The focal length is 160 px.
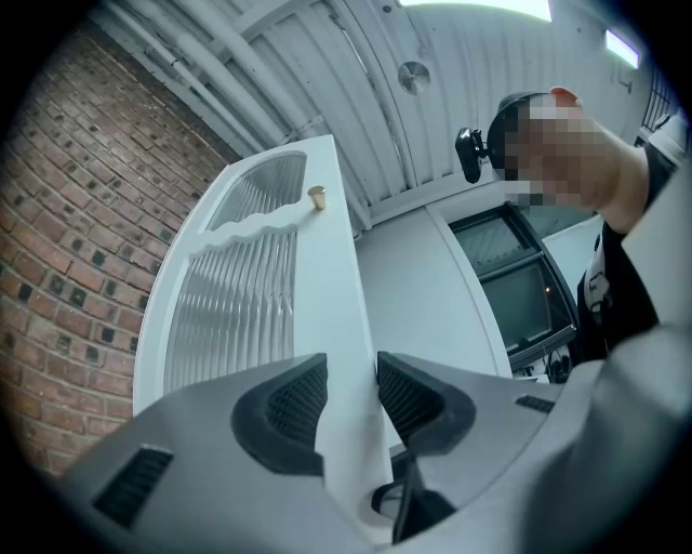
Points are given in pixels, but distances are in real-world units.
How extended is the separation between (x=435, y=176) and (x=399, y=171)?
419 millimetres

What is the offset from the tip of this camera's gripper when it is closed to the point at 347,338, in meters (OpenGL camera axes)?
(-0.009, 0.004, -0.015)

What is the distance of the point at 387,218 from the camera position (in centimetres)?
161.8

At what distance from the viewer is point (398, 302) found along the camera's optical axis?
1291mm

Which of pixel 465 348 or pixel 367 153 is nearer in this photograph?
pixel 465 348

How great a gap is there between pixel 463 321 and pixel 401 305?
48.3 centimetres

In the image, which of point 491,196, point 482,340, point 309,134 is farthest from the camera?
point 491,196

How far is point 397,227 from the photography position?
1608 mm

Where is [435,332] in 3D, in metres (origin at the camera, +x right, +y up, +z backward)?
(0.627, -0.416, -1.080)

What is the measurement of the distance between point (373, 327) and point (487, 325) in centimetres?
86.0

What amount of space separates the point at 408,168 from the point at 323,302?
1.771 metres

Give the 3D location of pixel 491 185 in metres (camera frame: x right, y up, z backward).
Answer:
(1.484, 0.945, -1.258)

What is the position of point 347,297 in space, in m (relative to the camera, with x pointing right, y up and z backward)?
(-0.001, -0.018, -0.138)

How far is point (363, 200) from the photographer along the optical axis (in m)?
1.659

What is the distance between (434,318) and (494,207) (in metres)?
1.617

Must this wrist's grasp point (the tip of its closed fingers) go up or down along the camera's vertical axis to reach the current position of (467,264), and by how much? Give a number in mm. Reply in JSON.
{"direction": "up", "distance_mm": 146}

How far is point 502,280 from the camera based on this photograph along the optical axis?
1.218m

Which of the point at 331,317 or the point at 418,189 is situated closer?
the point at 331,317

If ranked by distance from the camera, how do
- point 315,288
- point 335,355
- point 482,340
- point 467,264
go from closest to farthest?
point 335,355, point 315,288, point 482,340, point 467,264

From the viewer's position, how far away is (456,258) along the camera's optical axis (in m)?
1.230

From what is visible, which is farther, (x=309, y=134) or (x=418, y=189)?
(x=418, y=189)

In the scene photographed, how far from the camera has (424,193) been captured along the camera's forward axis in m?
1.498

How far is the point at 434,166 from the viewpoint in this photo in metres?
1.378

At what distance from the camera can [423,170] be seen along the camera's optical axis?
142.7 cm

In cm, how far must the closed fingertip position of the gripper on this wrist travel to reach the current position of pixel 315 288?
6.5

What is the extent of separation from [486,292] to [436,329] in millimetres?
692

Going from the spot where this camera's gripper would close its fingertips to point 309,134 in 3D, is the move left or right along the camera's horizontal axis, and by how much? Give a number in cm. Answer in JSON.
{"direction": "left", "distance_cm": 23.4}
